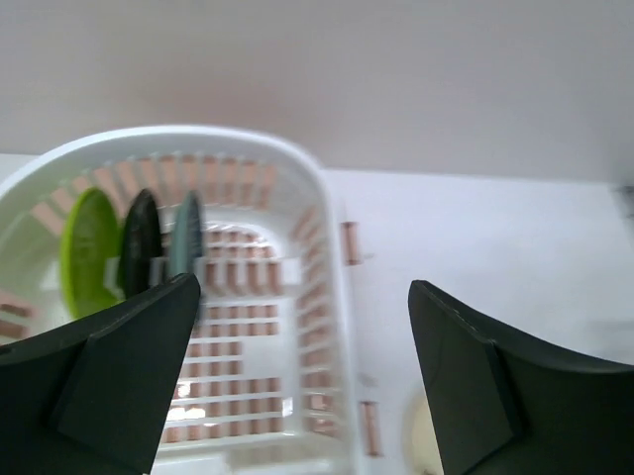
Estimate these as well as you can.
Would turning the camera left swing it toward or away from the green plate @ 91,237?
toward
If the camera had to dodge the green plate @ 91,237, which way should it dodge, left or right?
right
